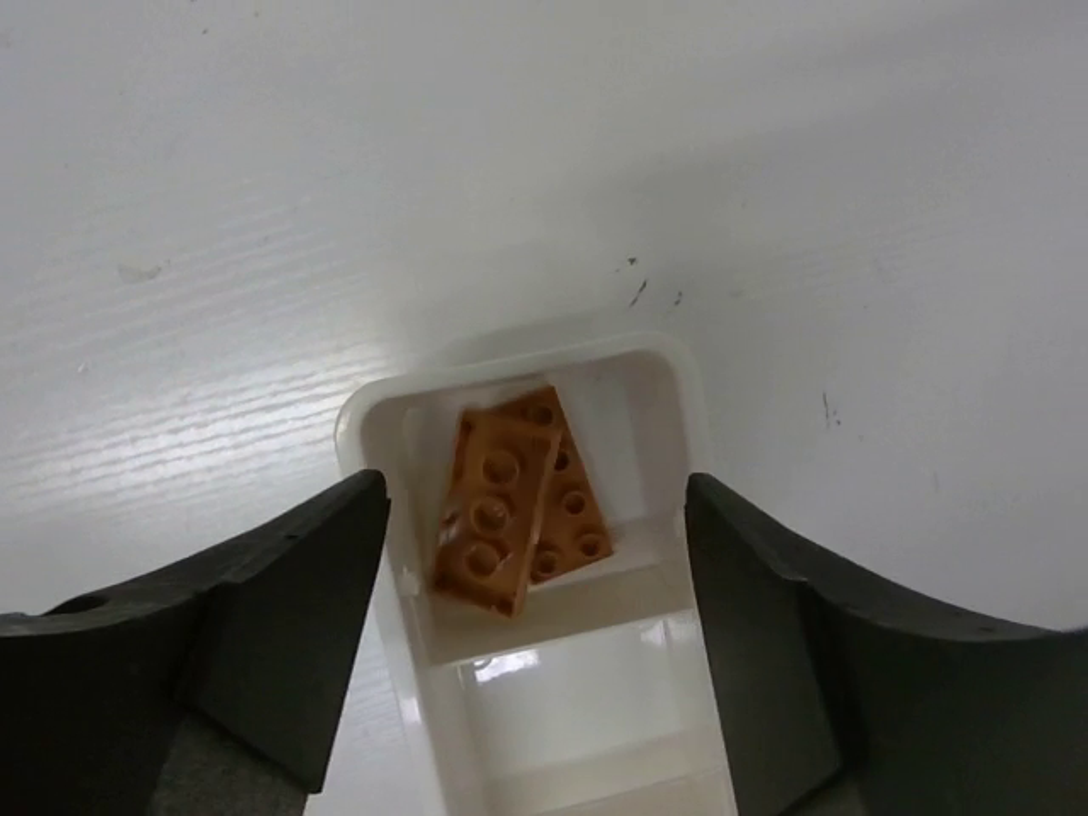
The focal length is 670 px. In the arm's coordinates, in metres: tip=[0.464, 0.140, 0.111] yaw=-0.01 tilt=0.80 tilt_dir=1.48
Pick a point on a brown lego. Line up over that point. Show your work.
Brown lego: pixel (504, 459)
Spot straight below the gripper: (525, 445)
Gap right in the image: about -0.007 m
Gap up in the image: about -0.005 m
Image right, in the arm's axes = (cos(yaw), sin(yaw)) = (cos(-0.01), sin(-0.01)) = (1.000, -0.010)
Image up, in the arm's axes = (-sin(yaw), cos(yaw)) = (0.010, 1.000)
Move = gap right * image right + gap up * image up = -0.007 * (1.000, -0.010) + (-0.005) * (0.010, 1.000) = (-0.007, -0.005) m
Target = tip + move = (0.464, 0.140) + (-0.007, -0.005) = (0.457, 0.135) m
Distance to move = sqrt((-0.007)^2 + (-0.005)^2) = 0.009 m
Lined up to begin with (within 0.02 m)? 0.009 < 0.02, so yes
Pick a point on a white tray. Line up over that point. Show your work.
White tray: pixel (572, 706)
Spot straight below the gripper: (525, 445)
Gap right in the image: about 0.018 m
Gap up in the image: about -0.104 m
Image right, in the arm's axes = (cos(yaw), sin(yaw)) = (cos(-0.01), sin(-0.01)) = (1.000, -0.010)
Image up, in the arm's axes = (-sin(yaw), cos(yaw)) = (0.010, 1.000)
Move = gap right * image right + gap up * image up = 0.018 * (1.000, -0.010) + (-0.104) * (0.010, 1.000) = (0.017, -0.104) m
Target = tip + move = (0.464, 0.140) + (0.017, -0.104) = (0.481, 0.036) m
Distance to move = sqrt(0.017^2 + (-0.104)^2) = 0.105 m
Lined up to begin with (within 0.02 m)? 0.105 >= 0.02, so no
